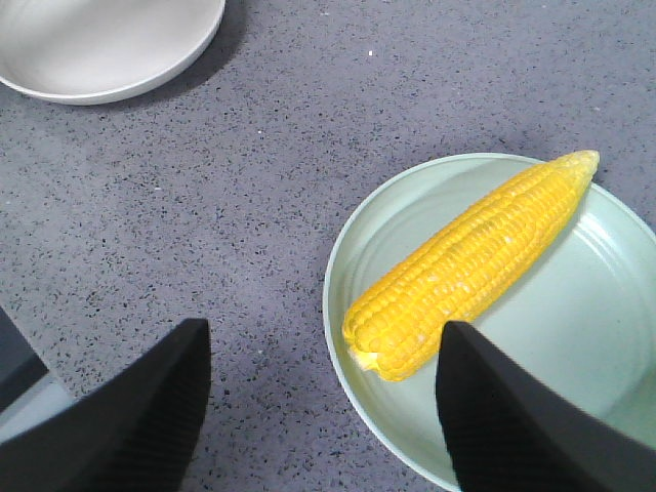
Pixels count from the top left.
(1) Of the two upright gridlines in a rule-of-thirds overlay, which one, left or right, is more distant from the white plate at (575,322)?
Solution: left
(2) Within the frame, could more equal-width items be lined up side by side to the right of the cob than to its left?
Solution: no
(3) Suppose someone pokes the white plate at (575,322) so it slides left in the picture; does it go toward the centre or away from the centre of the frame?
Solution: toward the centre
